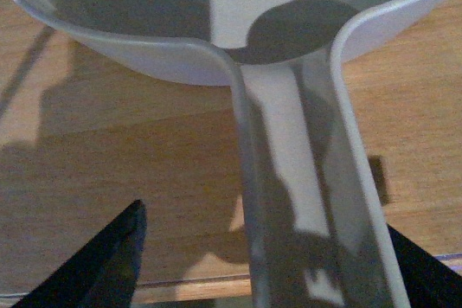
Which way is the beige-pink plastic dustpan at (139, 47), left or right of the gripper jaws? Left.
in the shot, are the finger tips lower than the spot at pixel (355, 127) Yes.
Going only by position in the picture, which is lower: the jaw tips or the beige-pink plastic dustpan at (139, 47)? The jaw tips.
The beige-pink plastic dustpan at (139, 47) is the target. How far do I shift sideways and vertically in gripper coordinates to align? Left by 31 mm, up by 43 mm.
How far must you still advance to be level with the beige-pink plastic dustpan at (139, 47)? Roughly 26 mm.
